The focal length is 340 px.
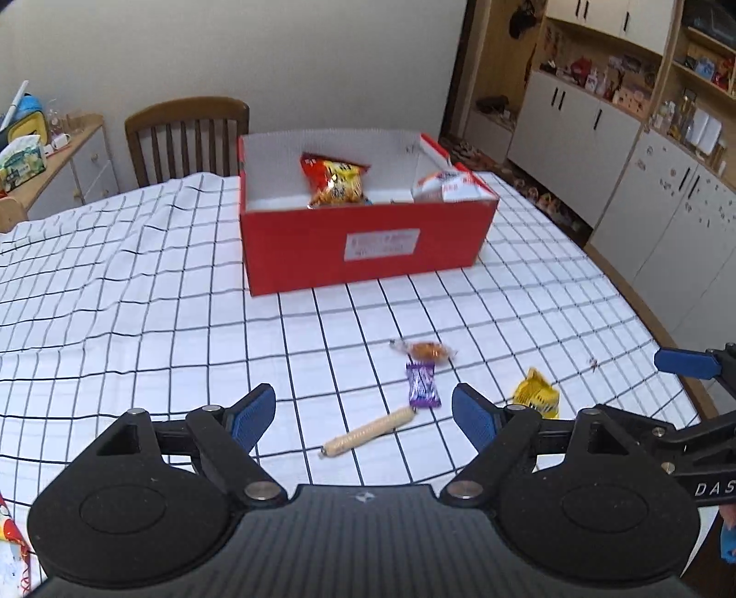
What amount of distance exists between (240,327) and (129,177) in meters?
1.067

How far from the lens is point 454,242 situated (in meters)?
0.383

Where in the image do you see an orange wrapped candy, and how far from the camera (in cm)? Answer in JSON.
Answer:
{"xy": [426, 351], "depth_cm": 31.4}

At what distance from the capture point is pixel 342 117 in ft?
3.645

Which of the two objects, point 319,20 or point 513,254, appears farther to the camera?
point 319,20

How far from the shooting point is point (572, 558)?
36mm

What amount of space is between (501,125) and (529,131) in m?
0.329

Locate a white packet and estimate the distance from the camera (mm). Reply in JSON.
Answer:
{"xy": [444, 184], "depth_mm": 351}

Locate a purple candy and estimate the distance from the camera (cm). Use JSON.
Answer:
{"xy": [422, 385], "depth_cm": 29.6}

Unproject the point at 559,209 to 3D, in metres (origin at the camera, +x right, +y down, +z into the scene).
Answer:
(1.382, -0.685, 2.087)

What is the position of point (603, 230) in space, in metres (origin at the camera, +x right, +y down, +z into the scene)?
(1.480, -0.470, 1.710)

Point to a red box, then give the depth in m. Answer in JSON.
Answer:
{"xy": [368, 239], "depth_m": 0.340}

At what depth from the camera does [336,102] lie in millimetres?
1059

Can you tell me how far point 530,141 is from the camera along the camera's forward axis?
210.0cm

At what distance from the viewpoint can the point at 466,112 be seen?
2.652 metres

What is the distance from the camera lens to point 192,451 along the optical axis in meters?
0.083

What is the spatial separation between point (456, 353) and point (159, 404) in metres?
0.283

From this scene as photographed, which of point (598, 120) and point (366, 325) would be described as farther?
point (598, 120)

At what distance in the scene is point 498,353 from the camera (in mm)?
340

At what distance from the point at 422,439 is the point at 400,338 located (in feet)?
0.353

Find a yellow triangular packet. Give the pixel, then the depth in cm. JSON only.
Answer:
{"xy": [536, 393], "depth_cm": 27.4}

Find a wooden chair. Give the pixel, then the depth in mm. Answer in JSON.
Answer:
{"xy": [186, 136], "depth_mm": 942}
